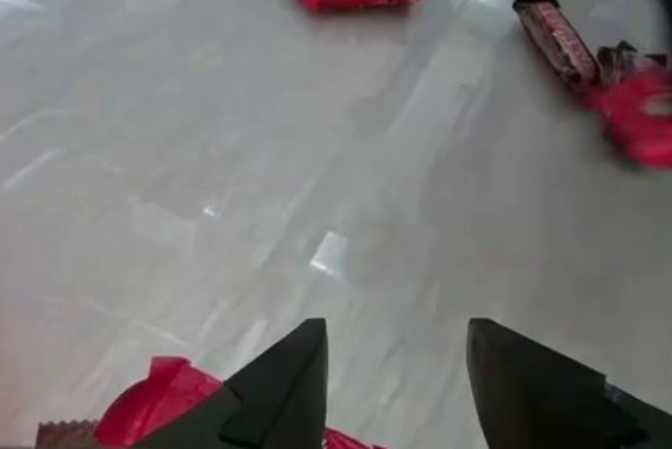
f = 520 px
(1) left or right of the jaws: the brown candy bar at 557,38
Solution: Easy: right.
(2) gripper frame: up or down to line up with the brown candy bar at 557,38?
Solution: You'd move up.
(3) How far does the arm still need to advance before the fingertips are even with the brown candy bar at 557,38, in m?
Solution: The brown candy bar at 557,38: 0.245 m.
